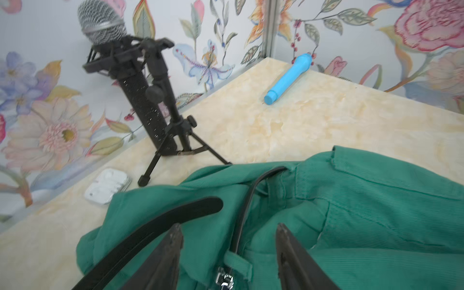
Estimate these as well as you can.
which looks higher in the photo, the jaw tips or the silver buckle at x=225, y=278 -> The jaw tips
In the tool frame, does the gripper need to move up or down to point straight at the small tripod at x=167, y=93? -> up
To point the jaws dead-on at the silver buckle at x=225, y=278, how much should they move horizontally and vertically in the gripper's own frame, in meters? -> left 0.004, then down 0.103
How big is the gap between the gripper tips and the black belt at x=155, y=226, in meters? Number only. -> 0.144
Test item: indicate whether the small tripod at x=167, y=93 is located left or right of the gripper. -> left
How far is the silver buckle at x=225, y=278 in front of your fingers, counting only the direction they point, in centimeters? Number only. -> 2.6
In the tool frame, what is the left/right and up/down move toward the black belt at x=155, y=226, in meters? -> left 0.090, then down 0.088
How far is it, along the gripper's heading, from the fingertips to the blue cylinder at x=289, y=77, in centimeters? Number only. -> 41.3
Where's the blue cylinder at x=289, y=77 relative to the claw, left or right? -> right
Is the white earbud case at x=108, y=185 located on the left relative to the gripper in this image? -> Yes
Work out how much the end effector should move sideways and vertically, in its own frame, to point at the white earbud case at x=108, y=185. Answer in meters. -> left 0.210, then down 0.102
